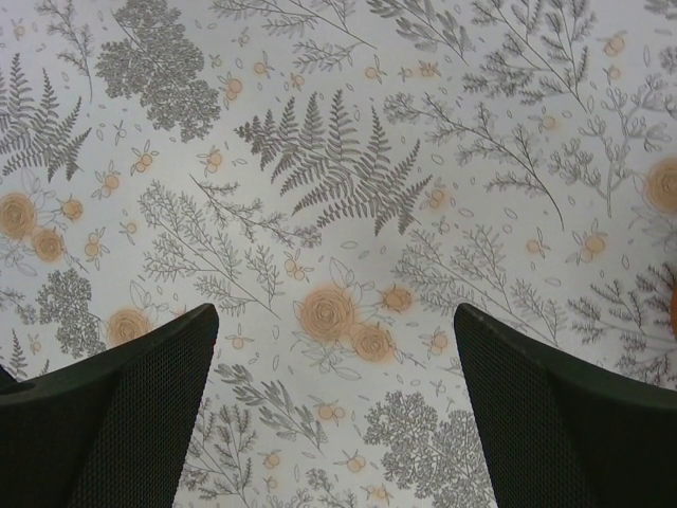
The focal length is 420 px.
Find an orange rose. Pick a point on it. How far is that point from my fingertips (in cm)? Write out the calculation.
Where the fingertips would meet: at (335, 312), depth ≈ 14.9 cm
Orange rose: at (17, 211), depth ≈ 36.2 cm
Forward = object depth − fingertip depth = 36.2 − 14.9 = 21.3 cm
Right of the fingertips ≈ -28.2 cm
Down from the fingertips ≈ -6.1 cm
Distance = √(forward² + right² + down²) = √(21.3² + (-28.2)² + (-6.1)²) = 35.9 cm
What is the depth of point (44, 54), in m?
0.353
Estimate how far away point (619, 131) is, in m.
0.291
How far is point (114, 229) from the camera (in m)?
0.349
